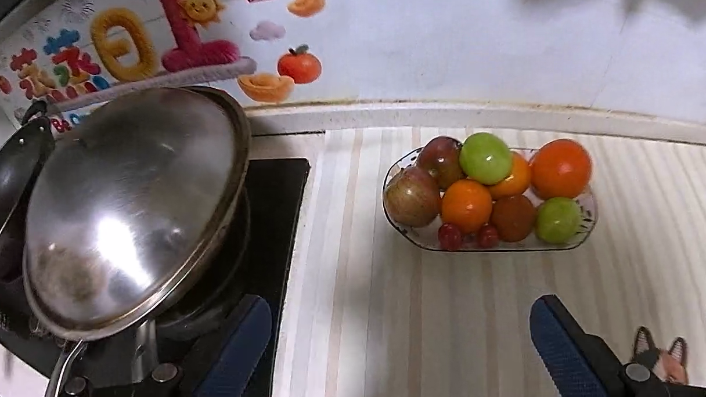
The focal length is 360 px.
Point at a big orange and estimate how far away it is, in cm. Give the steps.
Pixel: (465, 204)
Edges: (444, 193), (489, 217)
Size in the image = √((489 - 444)² + (217 - 193)²) = 51 px
Physical size ≈ 5.7 cm
Depth = focal length · physical size / size in the image = 360 · 5.7 / 51 = 40.2 cm
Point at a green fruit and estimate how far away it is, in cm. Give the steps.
Pixel: (484, 154)
Edges: (463, 145), (509, 172)
Size in the image = √((509 - 463)² + (172 - 145)²) = 53 px
Physical size ≈ 6.0 cm
Depth = focal length · physical size / size in the image = 360 · 6.0 / 53 = 40.8 cm
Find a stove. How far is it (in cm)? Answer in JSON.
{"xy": [252, 261], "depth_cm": 40.2}
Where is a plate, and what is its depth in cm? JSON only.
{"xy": [423, 238], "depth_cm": 40.4}
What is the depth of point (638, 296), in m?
0.364
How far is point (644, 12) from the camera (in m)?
0.344
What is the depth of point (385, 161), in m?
0.496
